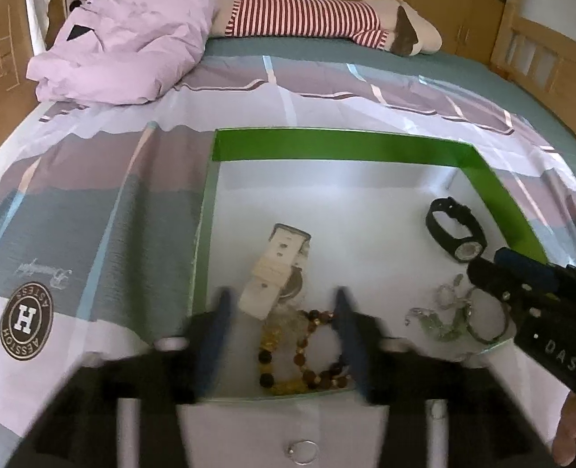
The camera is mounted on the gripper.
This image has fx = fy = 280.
Which is closer to where the photo was taken from, the surface at [345, 171] or the surface at [393, 334]?
the surface at [393, 334]
Find out if the surface at [69, 87] is farther than 27 in from the camera
(yes/no)
no
Depth reading at the surface at [292, 181]?
10.5 in
